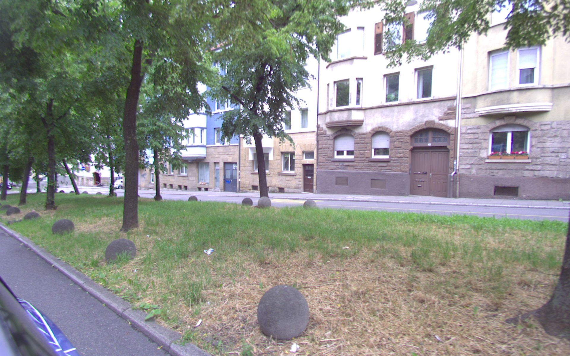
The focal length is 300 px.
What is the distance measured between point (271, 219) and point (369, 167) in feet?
43.4

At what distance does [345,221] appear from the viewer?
22.0 ft

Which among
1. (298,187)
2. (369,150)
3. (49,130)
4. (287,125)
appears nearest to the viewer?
(287,125)

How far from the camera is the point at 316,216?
288 inches

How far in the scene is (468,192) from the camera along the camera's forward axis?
15.2m

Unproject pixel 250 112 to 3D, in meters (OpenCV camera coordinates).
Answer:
(-1.04, -2.17, 10.33)

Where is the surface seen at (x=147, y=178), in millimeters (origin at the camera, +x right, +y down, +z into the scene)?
(-17696, 135, 39375)

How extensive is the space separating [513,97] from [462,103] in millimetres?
2180

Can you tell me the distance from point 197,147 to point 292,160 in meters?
10.3

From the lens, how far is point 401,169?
17554 mm

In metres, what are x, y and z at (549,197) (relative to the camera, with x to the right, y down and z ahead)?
(11.97, 0.89, 13.19)

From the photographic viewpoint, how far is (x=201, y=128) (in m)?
30.1

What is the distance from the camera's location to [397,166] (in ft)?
57.9

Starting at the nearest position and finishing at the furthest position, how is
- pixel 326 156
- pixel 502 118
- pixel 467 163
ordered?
pixel 502 118, pixel 467 163, pixel 326 156

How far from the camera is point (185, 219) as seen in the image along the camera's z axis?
7.66 meters

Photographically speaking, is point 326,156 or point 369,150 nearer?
point 369,150

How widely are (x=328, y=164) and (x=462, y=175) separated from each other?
26.9 ft

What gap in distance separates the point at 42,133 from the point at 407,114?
18.1m

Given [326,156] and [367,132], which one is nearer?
[367,132]

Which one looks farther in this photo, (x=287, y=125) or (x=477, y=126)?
(x=477, y=126)

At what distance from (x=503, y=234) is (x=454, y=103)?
12.9m

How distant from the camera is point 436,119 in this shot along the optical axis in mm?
16264

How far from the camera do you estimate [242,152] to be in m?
26.7
